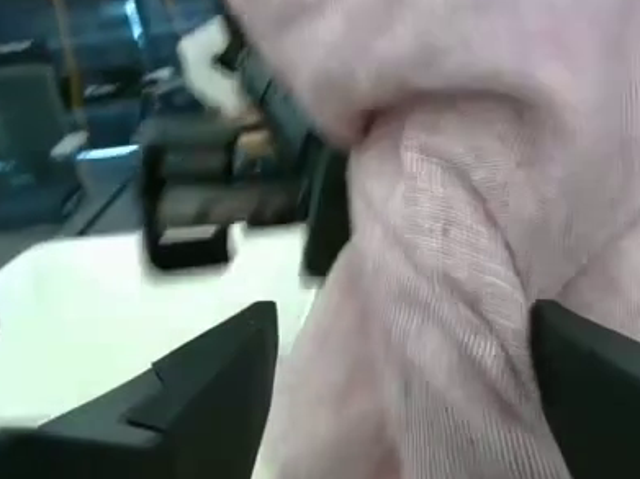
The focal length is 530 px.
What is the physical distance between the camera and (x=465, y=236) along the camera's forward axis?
0.353ft

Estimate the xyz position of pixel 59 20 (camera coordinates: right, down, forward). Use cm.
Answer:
(-179.3, -151.9, 375.9)

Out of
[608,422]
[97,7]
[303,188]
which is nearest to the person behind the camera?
[608,422]

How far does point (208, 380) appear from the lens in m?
0.072

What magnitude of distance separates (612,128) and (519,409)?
6.5cm

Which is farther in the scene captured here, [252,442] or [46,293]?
[46,293]

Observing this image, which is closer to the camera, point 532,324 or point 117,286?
point 532,324

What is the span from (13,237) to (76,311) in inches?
91.28

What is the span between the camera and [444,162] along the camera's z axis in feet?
0.376

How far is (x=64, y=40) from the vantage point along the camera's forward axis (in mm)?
3793

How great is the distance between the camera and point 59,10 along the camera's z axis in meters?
3.745

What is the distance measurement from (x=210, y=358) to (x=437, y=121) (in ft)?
0.240

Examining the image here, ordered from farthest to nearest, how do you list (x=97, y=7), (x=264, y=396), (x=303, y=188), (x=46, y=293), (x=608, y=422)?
1. (x=97, y=7)
2. (x=46, y=293)
3. (x=303, y=188)
4. (x=264, y=396)
5. (x=608, y=422)

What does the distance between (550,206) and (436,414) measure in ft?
0.169

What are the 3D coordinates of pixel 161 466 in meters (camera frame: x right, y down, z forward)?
(-0.017, 0.025, 0.059)

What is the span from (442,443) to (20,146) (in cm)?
324.0

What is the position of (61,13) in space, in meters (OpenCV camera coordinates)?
(-1.778, -1.562, 3.751)

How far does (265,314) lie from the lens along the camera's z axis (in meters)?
0.098

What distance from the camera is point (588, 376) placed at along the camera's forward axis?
8.0 cm

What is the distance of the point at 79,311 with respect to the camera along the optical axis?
0.686 metres

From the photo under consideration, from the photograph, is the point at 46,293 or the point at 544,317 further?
the point at 46,293

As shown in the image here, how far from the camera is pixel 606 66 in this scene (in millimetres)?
111
